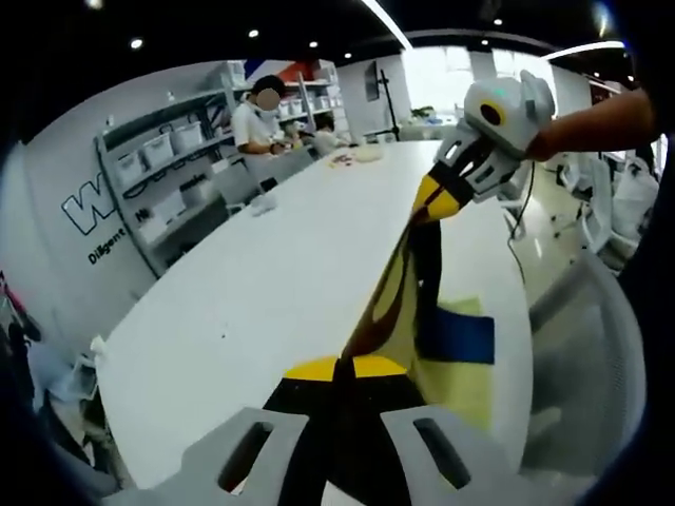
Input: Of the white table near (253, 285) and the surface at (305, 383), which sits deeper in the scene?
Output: The white table near (253, 285).
